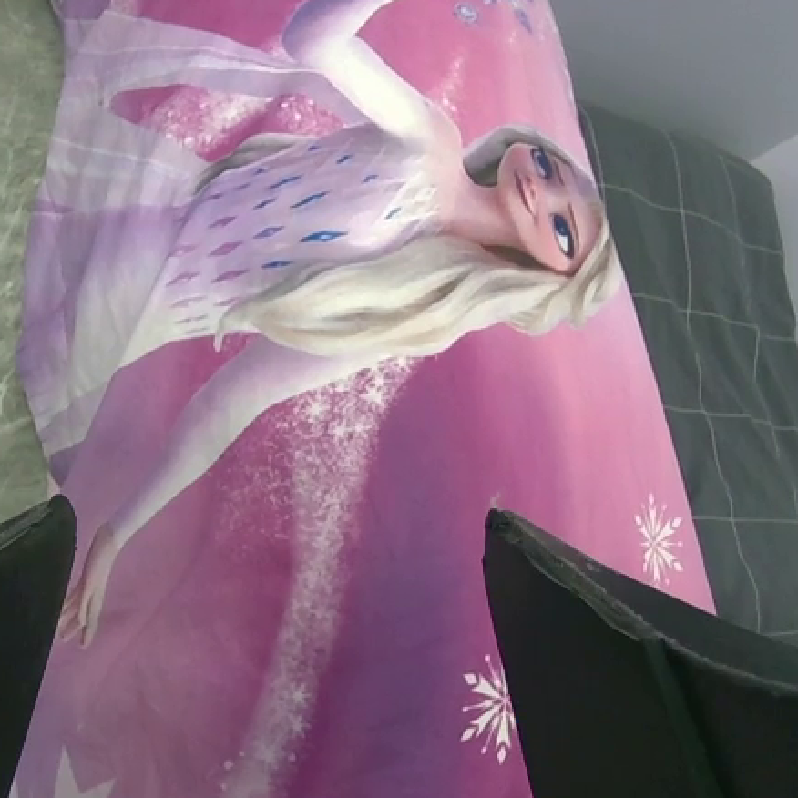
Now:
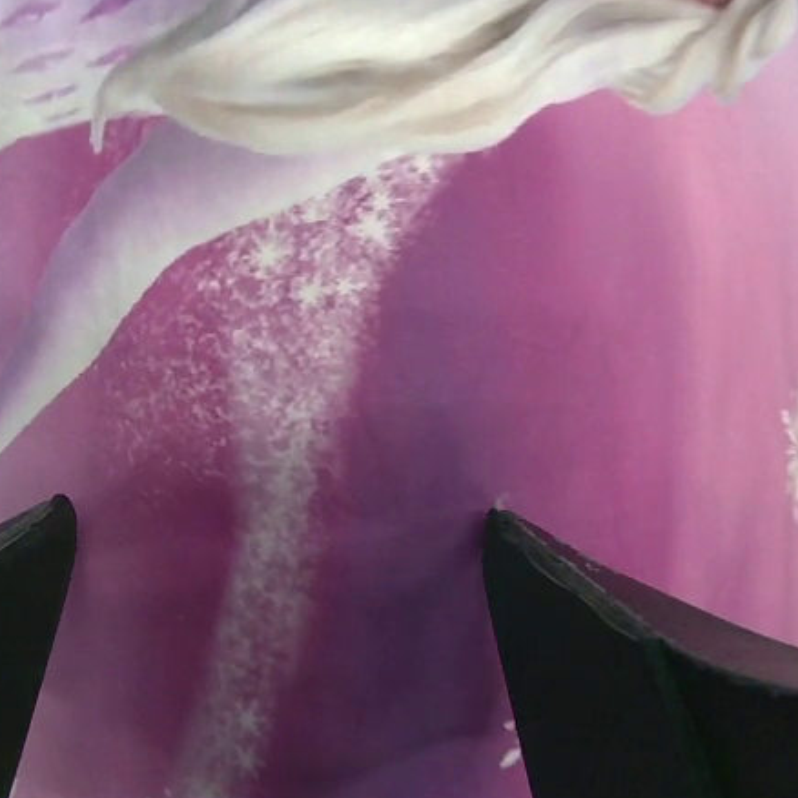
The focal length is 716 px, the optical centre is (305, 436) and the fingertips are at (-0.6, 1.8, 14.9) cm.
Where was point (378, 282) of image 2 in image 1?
[378, 425]
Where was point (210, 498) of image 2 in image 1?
[277, 551]
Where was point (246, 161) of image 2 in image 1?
[305, 358]
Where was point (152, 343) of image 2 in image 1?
[248, 457]
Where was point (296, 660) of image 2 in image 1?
[330, 654]
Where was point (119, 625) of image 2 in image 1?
[217, 632]
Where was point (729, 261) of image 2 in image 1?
[589, 423]
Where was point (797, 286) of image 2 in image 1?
[638, 440]
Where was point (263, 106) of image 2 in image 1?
[314, 330]
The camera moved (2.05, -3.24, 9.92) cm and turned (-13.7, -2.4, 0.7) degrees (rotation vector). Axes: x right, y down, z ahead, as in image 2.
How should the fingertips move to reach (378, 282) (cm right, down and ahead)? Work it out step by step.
In image 1: (378, 425)
Lens distortion: small
Corrected for the turn = (378, 425) rotated by (13.7, 2.4, -0.7) degrees = (410, 248)
Parallax in y = 248 - 282 = -34 px
Pixels from centre = 248 - 436 = -188 px
Depth = (focal length × move down - pixels from centre × move ahead) / parallax = (716 × (-3.24) - (-188) × 9.92) / (-34) = (-2319.84 - (-1864.96)) / (-34) = -454.88 / (-34) = 13.4 cm
Right of the camera = (x - centre x) × depth / focal length = (378 - 305) × 13.4 / 716 = 1.4 cm
Down from the camera = (y - centre y) × depth / focal length = (282 - 436) × 13.4 / 716 = -2.9 cm
From the fingertips = (right, down, depth) - fingertips = (1.4, -2.9, 13.4) - (-0.6, 1.8, 14.9) = (2.0, -4.7, -1.5) cm
Would the fingertips close on that exact spot? no
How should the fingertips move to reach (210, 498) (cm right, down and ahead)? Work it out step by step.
In image 1: (277, 551)
Lens distortion: small
Corrected for the turn = (277, 551) rotated by (13.7, 2.4, -0.7) degrees = (308, 379)
Parallax in y = 379 - 498 = -119 px
Pixels from centre = 379 - 436 = -57 px
Depth = (focal length × move down - pixels from centre × move ahead) / parallax = (716 × (-3.24) - (-57) × 9.92) / (-119) = (-2319.84 - (-565.44)) / (-119) = -1754.4 / (-119) = 14.7 cm
Right of the camera = (x - centre x) × depth / focal length = (210 - 305) × 14.7 / 716 = -2.0 cm
Down from the camera = (y - centre y) × depth / focal length = (498 - 436) × 14.7 / 716 = 1.3 cm
From the fingertips = (right, down, depth) - fingertips = (-2.0, 1.3, 14.7) - (-0.6, 1.8, 14.9) = (-1.4, -0.5, -0.2) cm
Would the fingertips close on that exact spot? yes
